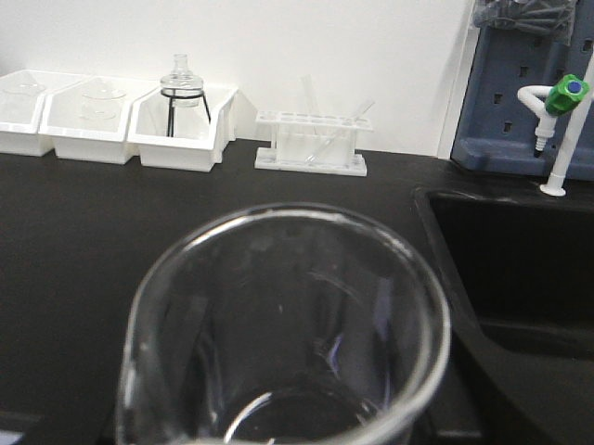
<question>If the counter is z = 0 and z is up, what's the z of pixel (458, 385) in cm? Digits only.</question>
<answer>27</answer>
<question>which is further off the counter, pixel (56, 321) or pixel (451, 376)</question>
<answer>pixel (451, 376)</answer>
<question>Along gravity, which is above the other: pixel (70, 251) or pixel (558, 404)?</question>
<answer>pixel (558, 404)</answer>
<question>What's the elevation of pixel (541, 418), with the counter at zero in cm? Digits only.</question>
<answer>29</answer>
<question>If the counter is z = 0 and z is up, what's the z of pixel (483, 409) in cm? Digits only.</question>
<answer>28</answer>
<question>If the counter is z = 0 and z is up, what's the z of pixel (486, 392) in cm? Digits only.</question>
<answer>28</answer>
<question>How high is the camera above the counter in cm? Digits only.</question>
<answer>35</answer>
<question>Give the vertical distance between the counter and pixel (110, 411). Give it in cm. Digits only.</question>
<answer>28</answer>
